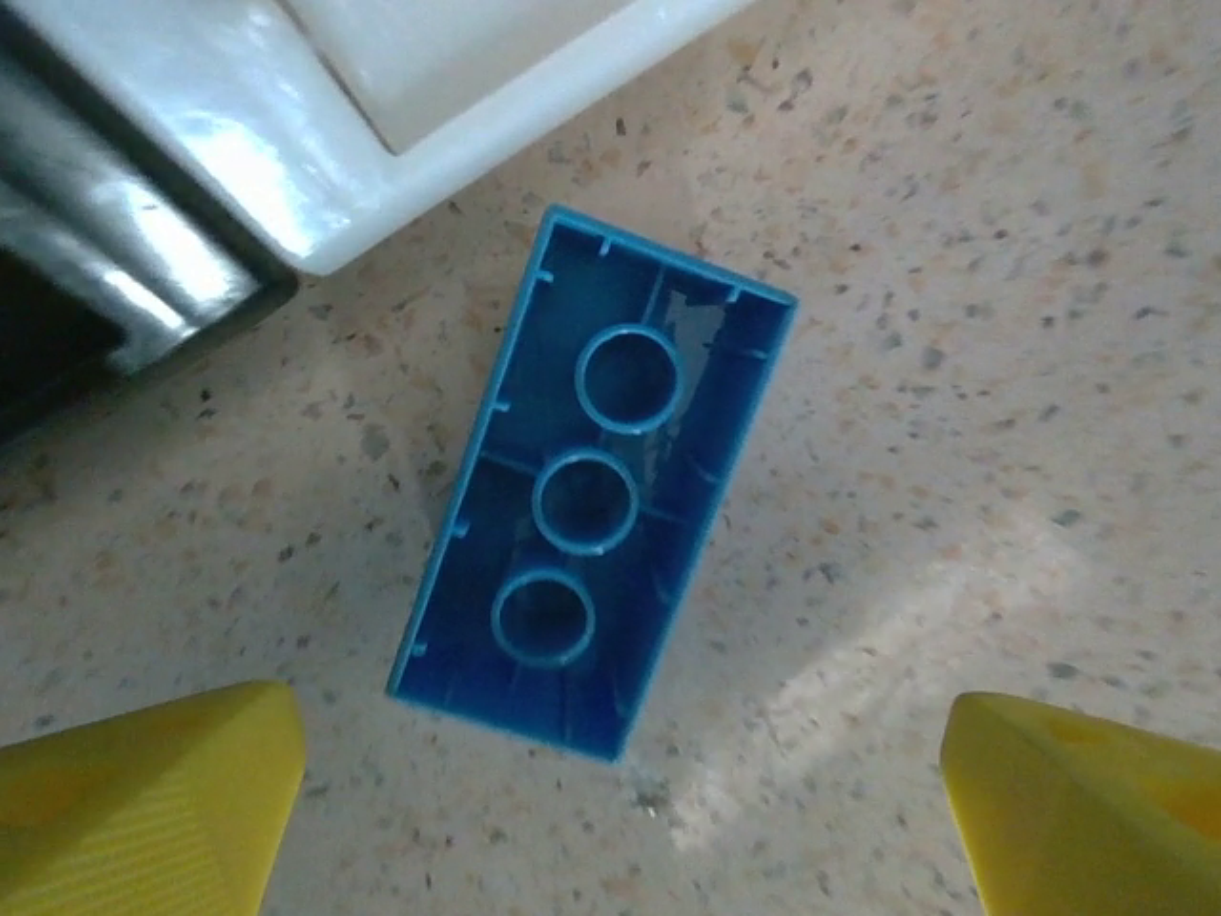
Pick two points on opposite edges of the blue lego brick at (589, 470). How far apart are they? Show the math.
True span ≈ 6.2 cm
Edges: (493, 725), (673, 253)
Apparent span = sqrt((673 - 493)^2 + (725 - 253)^2) = 505 px
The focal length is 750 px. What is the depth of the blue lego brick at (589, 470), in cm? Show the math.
Distance = focal length * true span / apparent span = 750 * 6.2 / 505 = 9.2 cm
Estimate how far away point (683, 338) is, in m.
0.11
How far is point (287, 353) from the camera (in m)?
0.11
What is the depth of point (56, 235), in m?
0.06
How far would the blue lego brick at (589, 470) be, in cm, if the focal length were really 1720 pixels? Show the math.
Distance = focal length * true span / apparent span = 1720 * 6.2 / 505 = 21.1 cm
